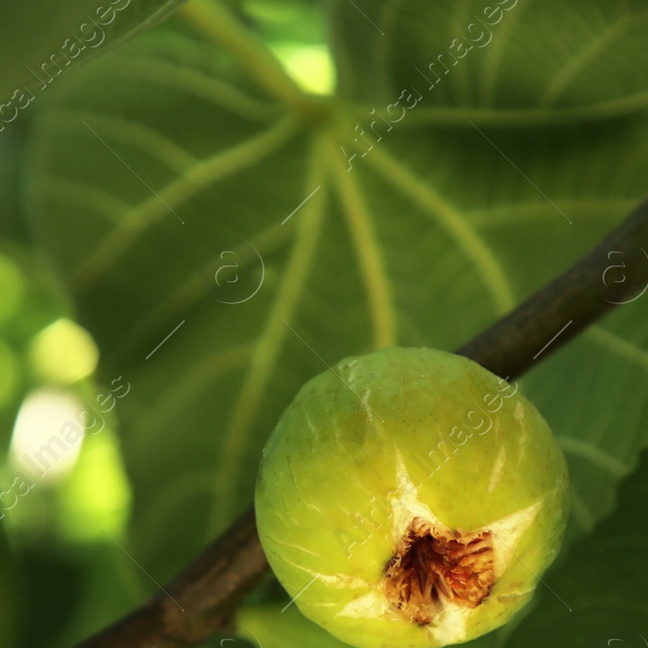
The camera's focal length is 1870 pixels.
**Let me check the distance from the brown ostiole opening @ [438, 570] to the unripe fig @ [412, 499]. [centimetres]**
Approximately 1.3 cm

**width of the unripe fig @ [412, 499], in centimetres?**
Approximately 4.0 cm

**I'm curious how wide the brown ostiole opening is. [centimetres]**
Approximately 1.5 cm

